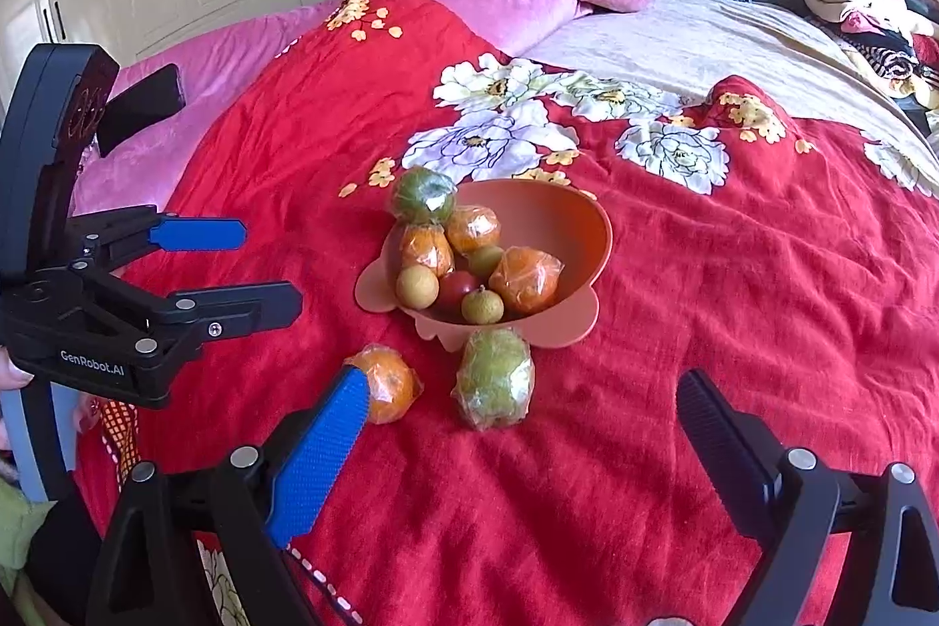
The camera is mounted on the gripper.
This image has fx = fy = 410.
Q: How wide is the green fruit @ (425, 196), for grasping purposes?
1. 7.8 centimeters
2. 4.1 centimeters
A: 2. 4.1 centimeters
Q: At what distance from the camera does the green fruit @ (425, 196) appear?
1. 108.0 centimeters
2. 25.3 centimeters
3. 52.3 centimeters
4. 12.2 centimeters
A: 2. 25.3 centimeters
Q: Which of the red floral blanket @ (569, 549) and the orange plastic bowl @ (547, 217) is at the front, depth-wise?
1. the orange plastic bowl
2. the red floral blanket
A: 2. the red floral blanket
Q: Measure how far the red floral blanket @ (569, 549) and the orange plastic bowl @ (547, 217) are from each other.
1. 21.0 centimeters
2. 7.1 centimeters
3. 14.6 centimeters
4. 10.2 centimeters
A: 1. 21.0 centimeters
